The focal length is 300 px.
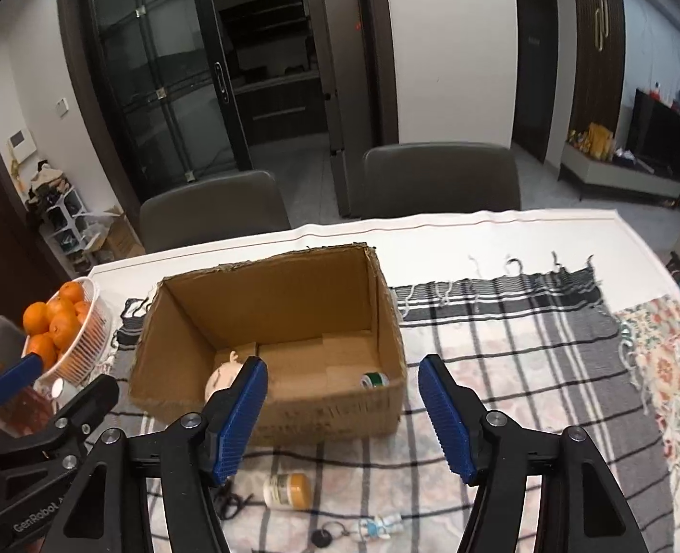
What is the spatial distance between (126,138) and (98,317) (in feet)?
4.458

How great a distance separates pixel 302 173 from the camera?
2.407 meters

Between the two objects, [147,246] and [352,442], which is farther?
[147,246]

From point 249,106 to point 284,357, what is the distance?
3172mm

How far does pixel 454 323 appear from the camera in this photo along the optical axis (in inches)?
15.00

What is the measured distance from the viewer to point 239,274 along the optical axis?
290 millimetres

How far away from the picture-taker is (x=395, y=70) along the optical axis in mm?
1003

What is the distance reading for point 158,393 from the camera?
233 mm

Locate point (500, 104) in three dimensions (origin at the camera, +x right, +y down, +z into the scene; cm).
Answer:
(75.2, -81.4, 107.1)

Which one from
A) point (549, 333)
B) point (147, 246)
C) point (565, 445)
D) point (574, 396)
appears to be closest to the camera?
point (565, 445)

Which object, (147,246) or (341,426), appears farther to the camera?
(147,246)

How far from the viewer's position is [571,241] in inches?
18.35

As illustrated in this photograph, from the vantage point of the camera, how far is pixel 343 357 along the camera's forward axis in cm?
35.5

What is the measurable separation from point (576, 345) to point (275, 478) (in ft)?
1.387

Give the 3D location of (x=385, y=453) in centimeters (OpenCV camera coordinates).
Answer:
(4.9, 18.9, 27.5)

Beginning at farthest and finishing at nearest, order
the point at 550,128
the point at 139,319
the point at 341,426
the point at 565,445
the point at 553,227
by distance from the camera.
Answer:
the point at 550,128
the point at 553,227
the point at 139,319
the point at 341,426
the point at 565,445

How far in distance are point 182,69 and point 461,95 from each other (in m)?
1.287

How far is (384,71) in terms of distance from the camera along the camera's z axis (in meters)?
1.007

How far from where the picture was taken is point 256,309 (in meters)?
0.330

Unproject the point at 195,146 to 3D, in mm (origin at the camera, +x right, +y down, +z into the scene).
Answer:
(-750, -682, 1309)

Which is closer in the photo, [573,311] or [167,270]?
[573,311]

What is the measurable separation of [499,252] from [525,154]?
2852 millimetres

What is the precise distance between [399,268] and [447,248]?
101 millimetres
